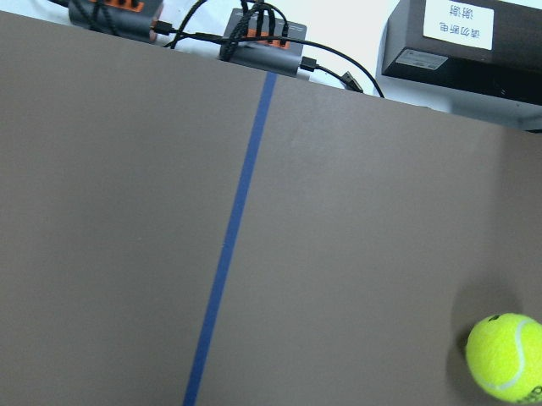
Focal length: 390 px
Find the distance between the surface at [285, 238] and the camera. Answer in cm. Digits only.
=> 35
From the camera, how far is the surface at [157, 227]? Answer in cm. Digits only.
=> 34
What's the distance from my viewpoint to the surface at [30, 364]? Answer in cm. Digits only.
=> 32
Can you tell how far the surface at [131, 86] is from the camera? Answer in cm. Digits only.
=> 36
